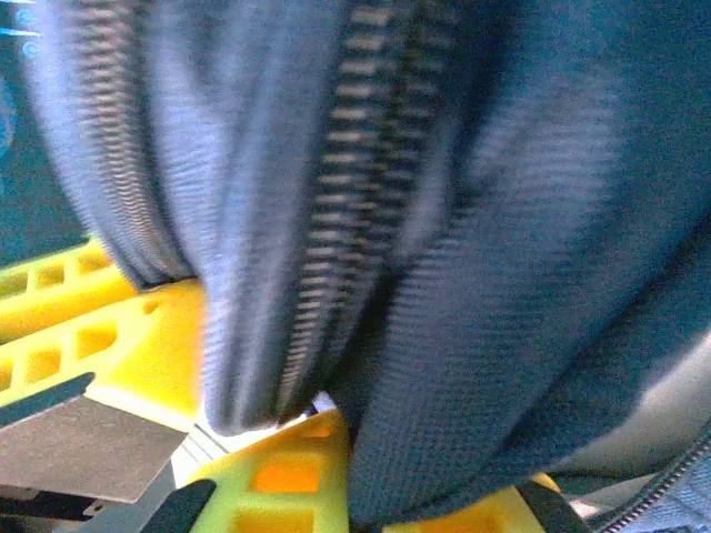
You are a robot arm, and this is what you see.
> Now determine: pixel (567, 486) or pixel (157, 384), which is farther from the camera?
pixel (567, 486)
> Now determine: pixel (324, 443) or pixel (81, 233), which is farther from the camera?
pixel (81, 233)
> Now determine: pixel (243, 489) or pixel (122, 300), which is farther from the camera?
pixel (122, 300)
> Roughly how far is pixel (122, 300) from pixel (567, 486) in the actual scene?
202 millimetres
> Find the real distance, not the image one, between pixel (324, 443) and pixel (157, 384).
51 millimetres
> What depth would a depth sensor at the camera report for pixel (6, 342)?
117 millimetres
